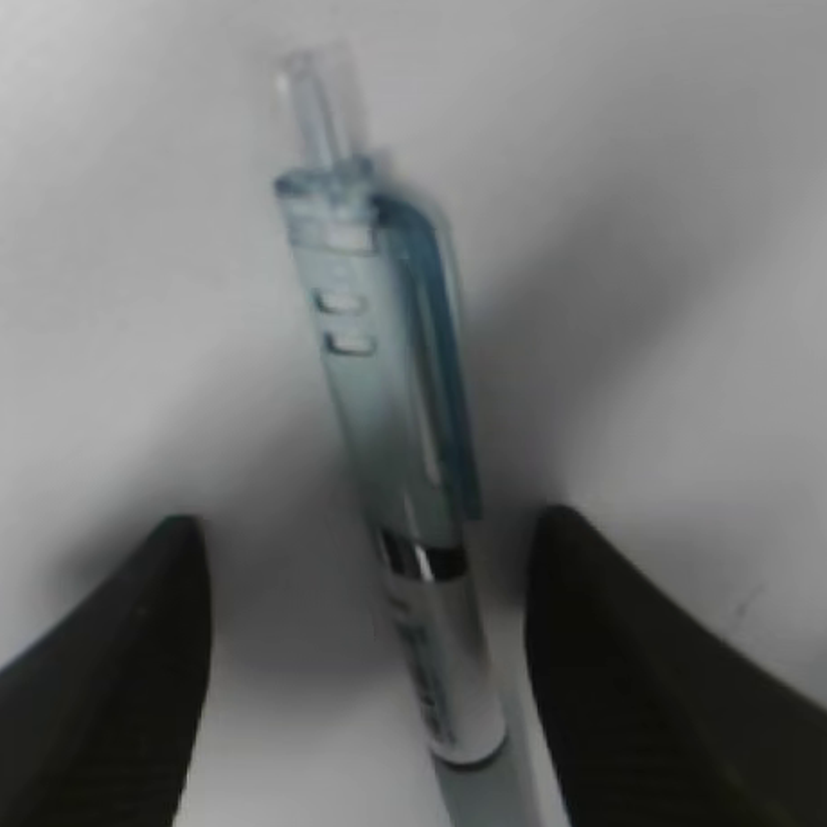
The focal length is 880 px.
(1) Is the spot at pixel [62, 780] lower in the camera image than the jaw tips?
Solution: yes
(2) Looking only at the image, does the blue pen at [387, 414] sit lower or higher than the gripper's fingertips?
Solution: higher
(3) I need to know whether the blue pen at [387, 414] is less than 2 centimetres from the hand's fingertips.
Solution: no
